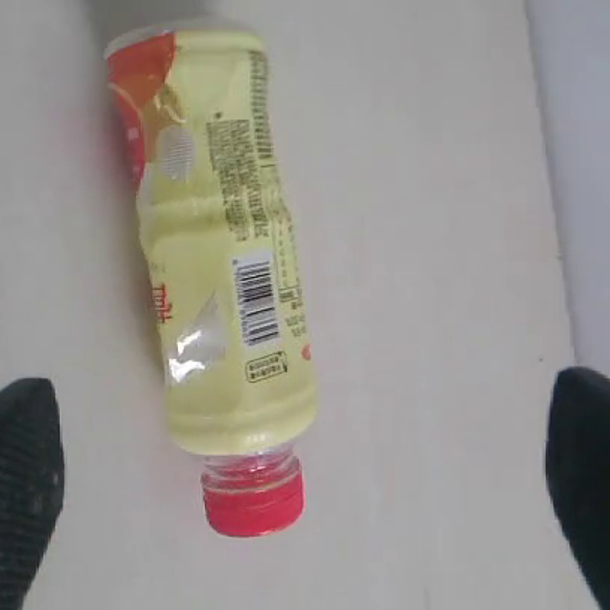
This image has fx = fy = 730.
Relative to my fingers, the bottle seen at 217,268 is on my left.
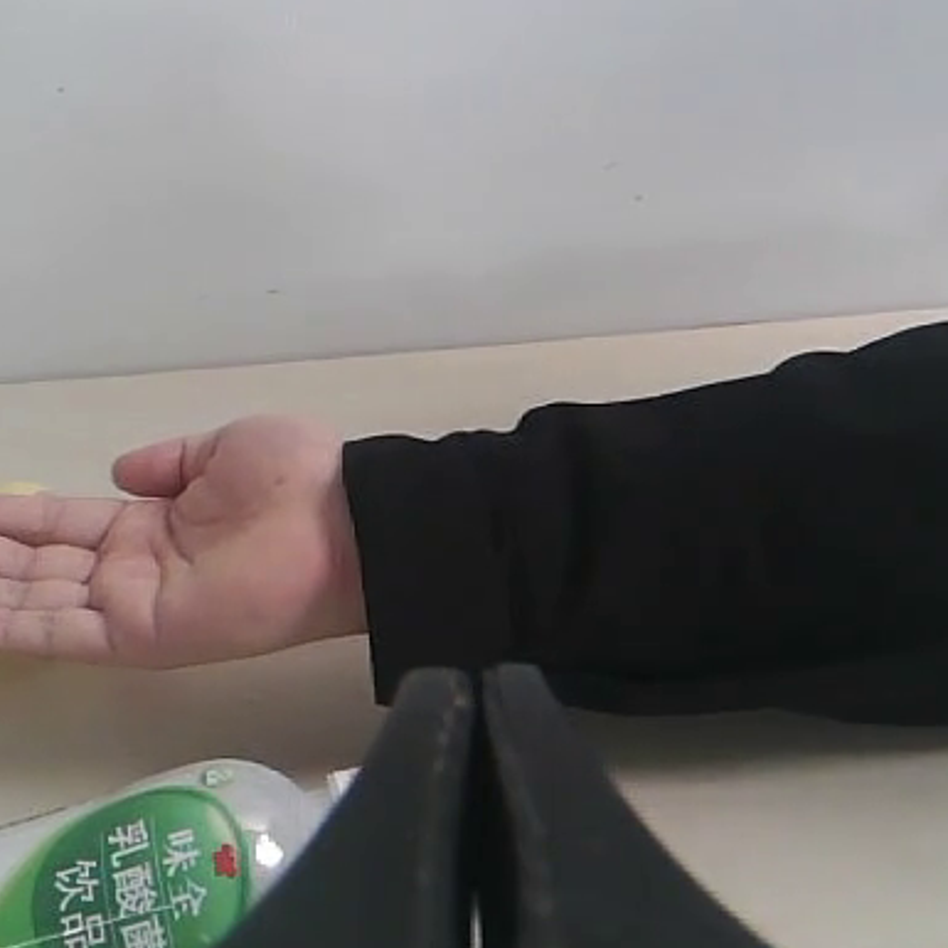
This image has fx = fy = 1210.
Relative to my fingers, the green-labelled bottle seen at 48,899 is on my left.
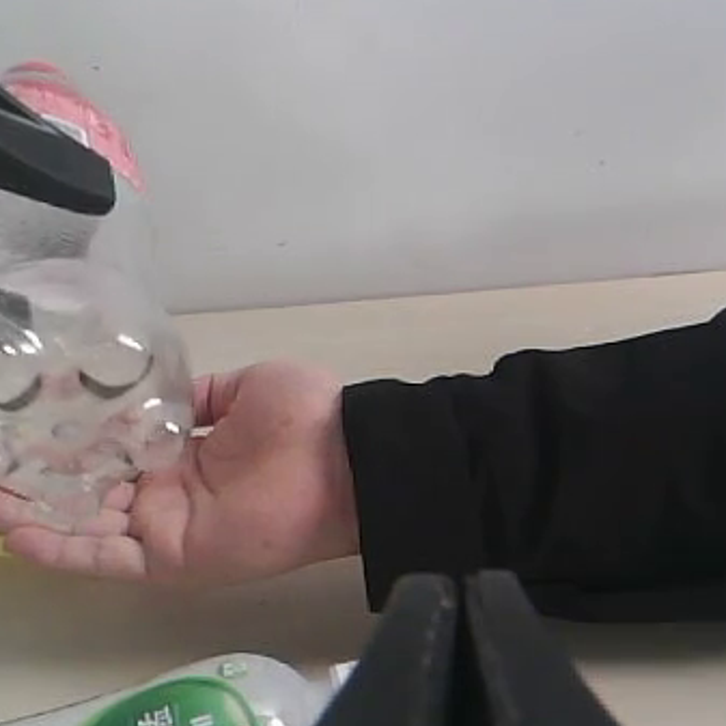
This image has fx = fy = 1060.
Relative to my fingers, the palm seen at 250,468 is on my left.
